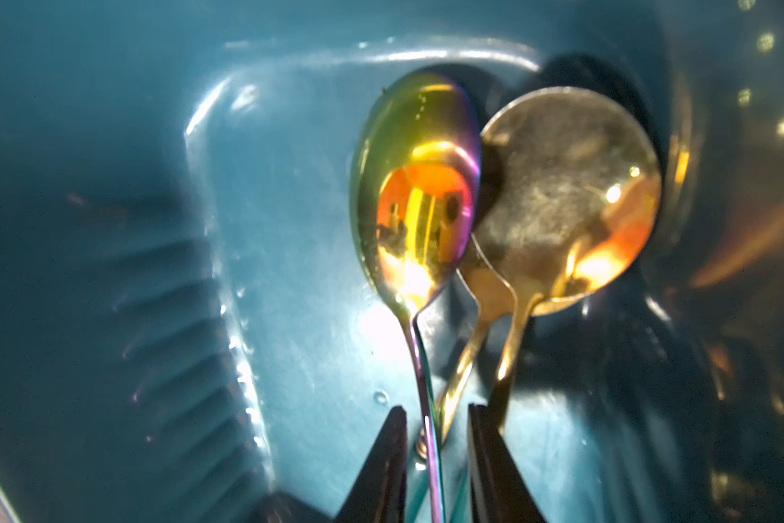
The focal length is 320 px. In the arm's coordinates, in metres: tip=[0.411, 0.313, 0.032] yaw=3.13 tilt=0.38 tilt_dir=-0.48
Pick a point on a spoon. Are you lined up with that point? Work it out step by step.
Spoon: at (408, 229)
Going straight down, the gripper lands at: (442, 416)
Gap right in the image ≈ -0.005 m
Gap up in the image ≈ 0.059 m
Image right, in the arm's axes = (cos(yaw), sin(yaw)) = (cos(3.13), sin(3.13)) = (-1.000, 0.012)
Image up, in the arm's axes = (-sin(yaw), cos(yaw)) = (-0.012, -1.000)
Move = gap right · image right + gap up · image up = -0.005 · (-1.000, 0.012) + 0.059 · (-0.012, -1.000) = (0.004, -0.059) m
Target = tip + move = (0.411, 0.313) + (0.004, -0.059) = (0.415, 0.254) m
Distance to move = √(0.004² + (-0.059)²) = 0.059 m
Lined up (within 0.02 m)? 0.059 ≥ 0.02, so no
